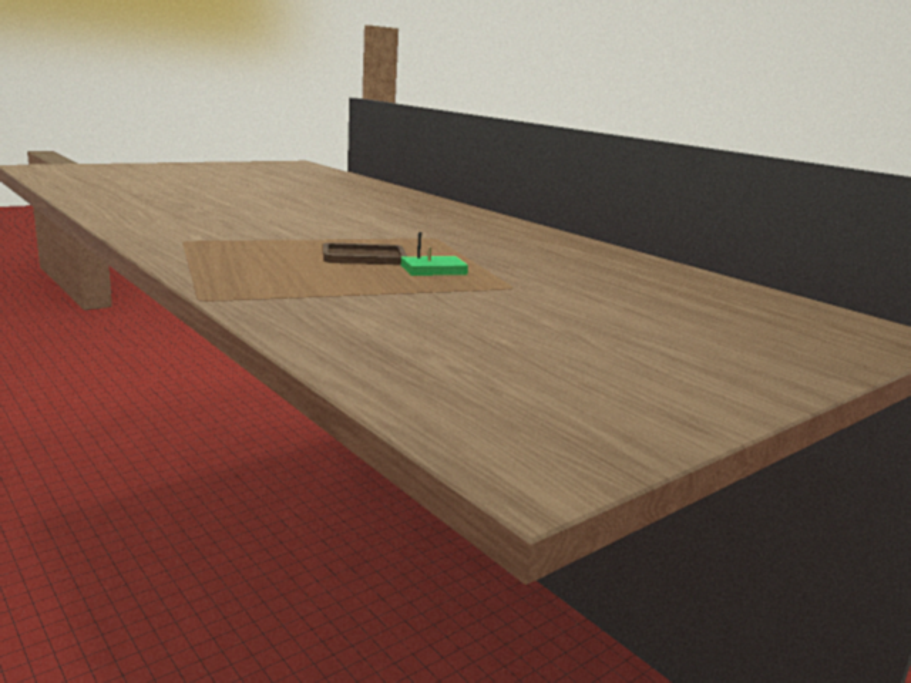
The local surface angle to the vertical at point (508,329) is 90 degrees.
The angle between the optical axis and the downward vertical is 70 degrees.
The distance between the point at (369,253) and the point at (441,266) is 0.115 meters.
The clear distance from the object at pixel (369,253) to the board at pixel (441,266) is 0.006 meters.
